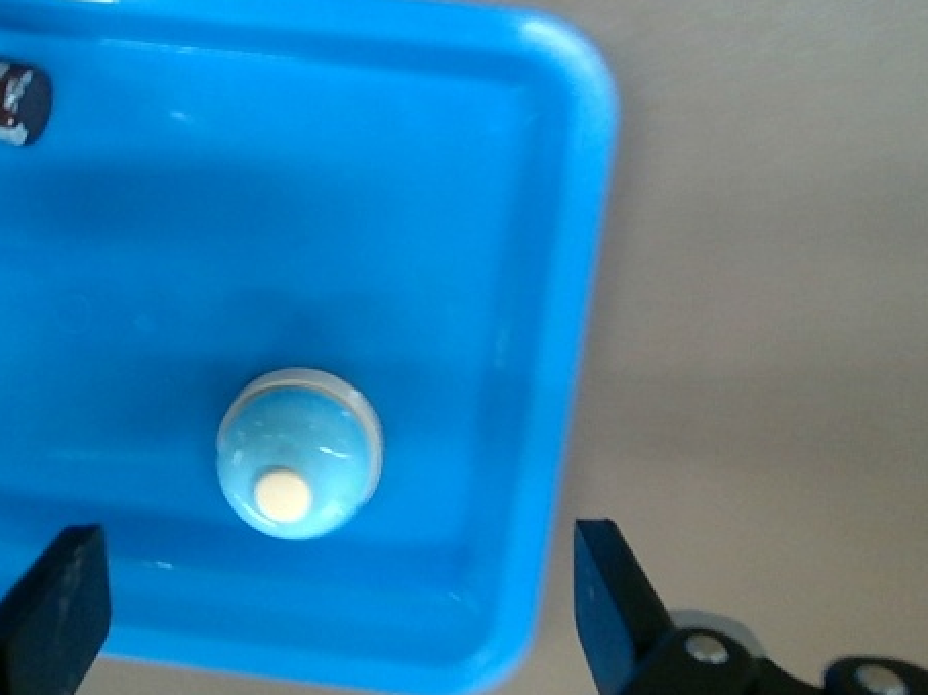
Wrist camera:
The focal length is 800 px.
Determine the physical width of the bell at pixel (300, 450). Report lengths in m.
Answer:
0.062 m.
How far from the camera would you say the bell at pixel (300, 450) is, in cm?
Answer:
28.6 cm.
